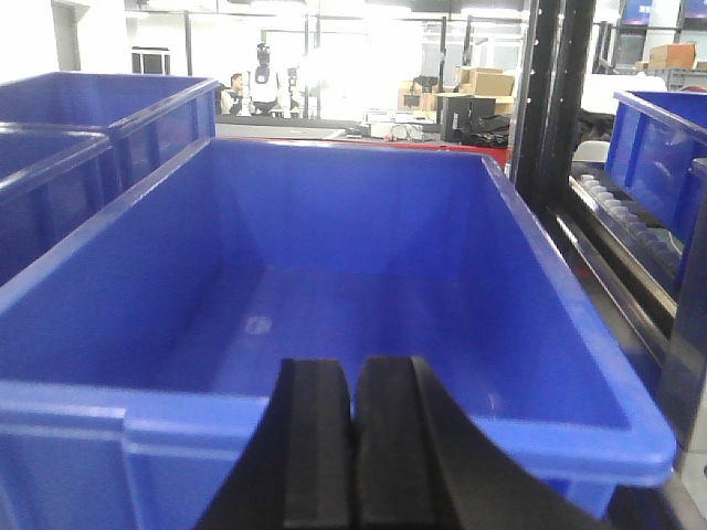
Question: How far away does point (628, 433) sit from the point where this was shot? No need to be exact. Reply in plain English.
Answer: The camera is separated from point (628, 433) by 0.25 metres.

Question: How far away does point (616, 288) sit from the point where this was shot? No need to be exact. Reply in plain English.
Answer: The camera is separated from point (616, 288) by 0.72 metres.

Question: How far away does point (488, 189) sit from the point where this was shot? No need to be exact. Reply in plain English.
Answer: The camera is separated from point (488, 189) by 0.59 metres.

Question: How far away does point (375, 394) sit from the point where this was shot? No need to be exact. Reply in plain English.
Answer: The camera is separated from point (375, 394) by 0.10 metres.

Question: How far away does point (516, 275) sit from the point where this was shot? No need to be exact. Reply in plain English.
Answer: The camera is separated from point (516, 275) by 0.45 metres.

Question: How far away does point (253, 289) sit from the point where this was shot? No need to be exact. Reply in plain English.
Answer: The camera is separated from point (253, 289) by 0.66 metres.

